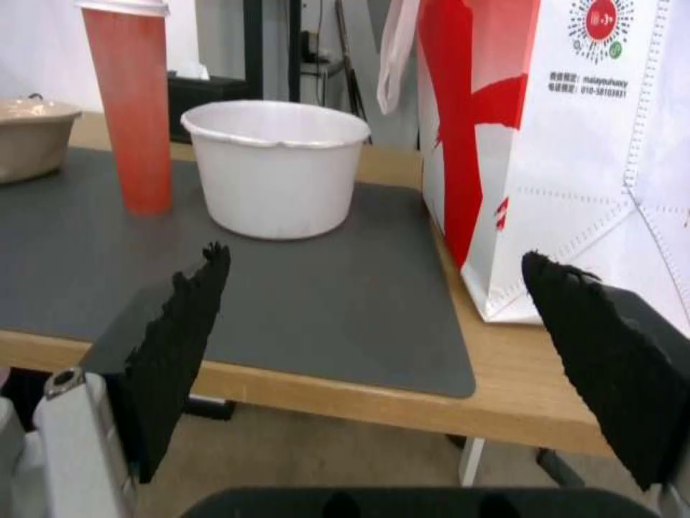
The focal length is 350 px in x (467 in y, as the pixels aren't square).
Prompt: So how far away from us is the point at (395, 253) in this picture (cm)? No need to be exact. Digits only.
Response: 41

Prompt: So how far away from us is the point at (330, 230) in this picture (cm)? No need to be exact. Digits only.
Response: 45

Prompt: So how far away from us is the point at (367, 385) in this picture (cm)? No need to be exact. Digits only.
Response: 25

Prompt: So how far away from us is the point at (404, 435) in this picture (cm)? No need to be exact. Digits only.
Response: 124

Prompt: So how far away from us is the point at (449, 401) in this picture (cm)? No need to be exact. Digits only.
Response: 25

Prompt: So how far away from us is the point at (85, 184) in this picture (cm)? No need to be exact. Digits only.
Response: 51

